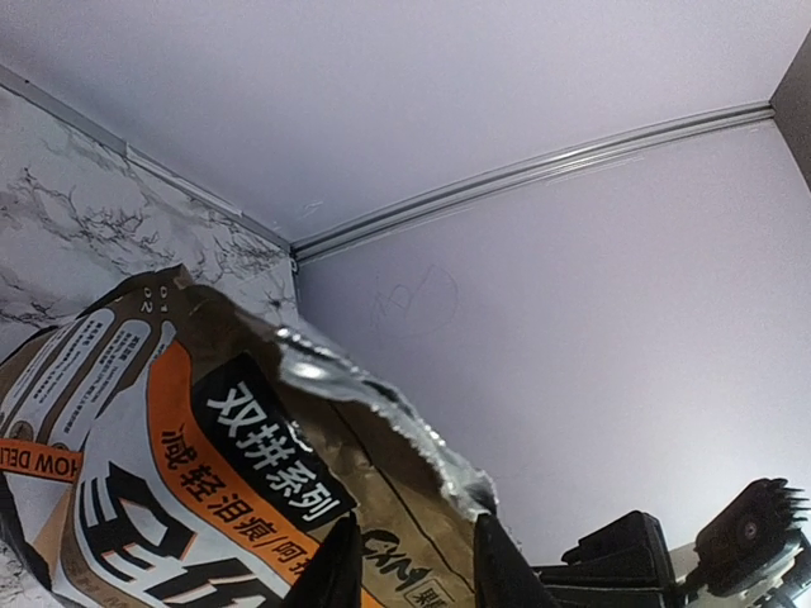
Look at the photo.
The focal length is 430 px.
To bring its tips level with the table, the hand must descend 29.3 cm.
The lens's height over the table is 32.9 cm.
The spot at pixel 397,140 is 24.8 cm above the table.
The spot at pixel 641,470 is 45.0 cm above the table.
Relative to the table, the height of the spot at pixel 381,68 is 27.7 cm.
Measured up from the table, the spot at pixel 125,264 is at 0.0 cm.
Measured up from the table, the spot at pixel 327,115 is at 19.3 cm.
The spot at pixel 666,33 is 65.1 cm above the table.
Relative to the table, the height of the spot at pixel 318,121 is 17.8 cm.
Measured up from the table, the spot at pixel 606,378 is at 43.1 cm.
